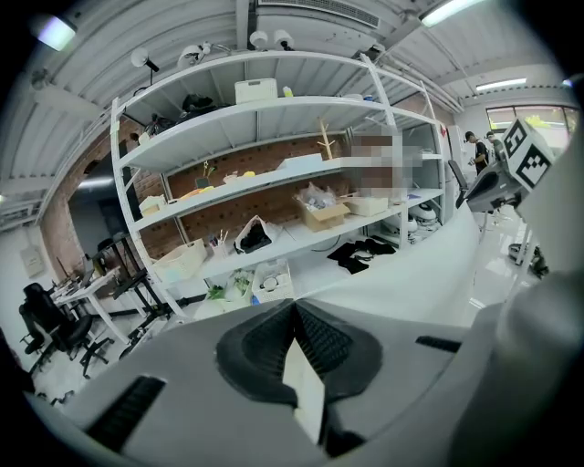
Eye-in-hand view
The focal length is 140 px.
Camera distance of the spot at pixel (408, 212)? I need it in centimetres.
136.0 centimetres

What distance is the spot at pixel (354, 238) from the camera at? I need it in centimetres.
154.8 centimetres

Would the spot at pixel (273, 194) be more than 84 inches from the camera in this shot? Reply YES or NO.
NO

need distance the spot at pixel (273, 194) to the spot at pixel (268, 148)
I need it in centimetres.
46.2 centimetres

